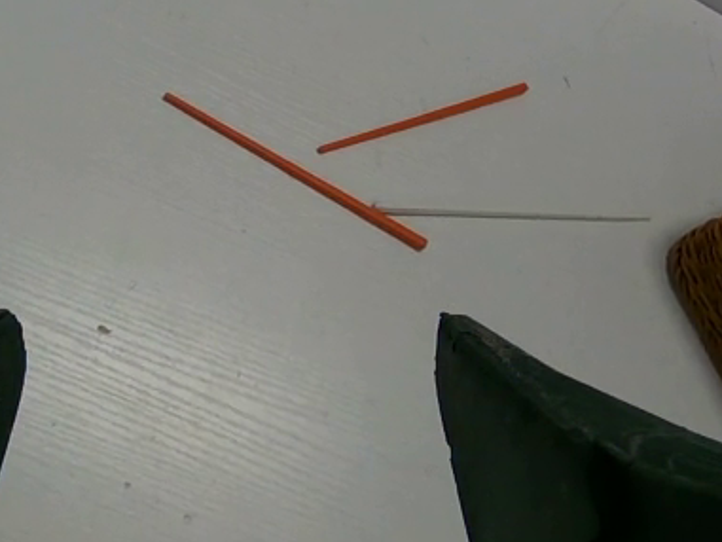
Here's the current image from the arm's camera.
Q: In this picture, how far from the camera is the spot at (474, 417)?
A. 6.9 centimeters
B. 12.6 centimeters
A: B
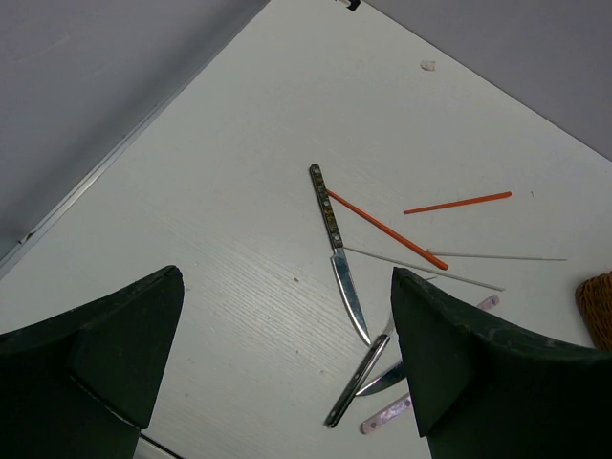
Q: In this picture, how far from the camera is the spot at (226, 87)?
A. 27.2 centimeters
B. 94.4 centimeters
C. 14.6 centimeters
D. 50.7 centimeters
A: D
